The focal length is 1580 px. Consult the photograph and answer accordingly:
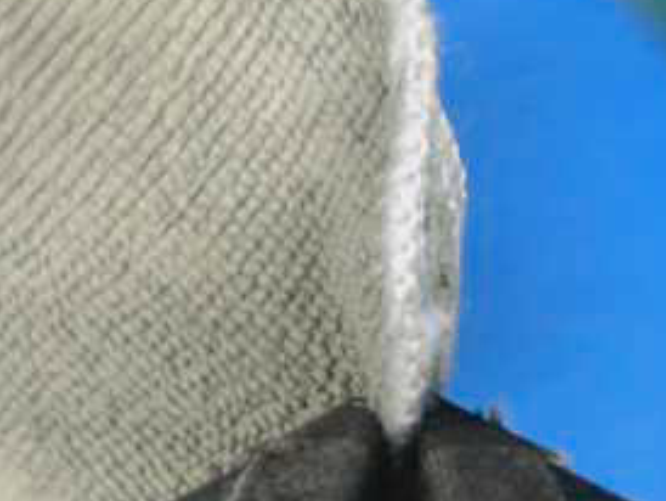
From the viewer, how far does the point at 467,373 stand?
265 mm

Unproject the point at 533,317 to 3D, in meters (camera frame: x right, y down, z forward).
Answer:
(0.034, 0.011, 0.269)

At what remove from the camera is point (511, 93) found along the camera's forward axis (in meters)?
0.280

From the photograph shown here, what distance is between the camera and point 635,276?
0.896ft

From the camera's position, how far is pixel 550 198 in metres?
0.275

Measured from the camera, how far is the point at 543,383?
0.266 m

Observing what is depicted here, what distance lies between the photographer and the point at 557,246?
273 mm

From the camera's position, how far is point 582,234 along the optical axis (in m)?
0.274

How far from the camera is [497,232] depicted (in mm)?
271

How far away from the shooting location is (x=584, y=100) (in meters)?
0.281
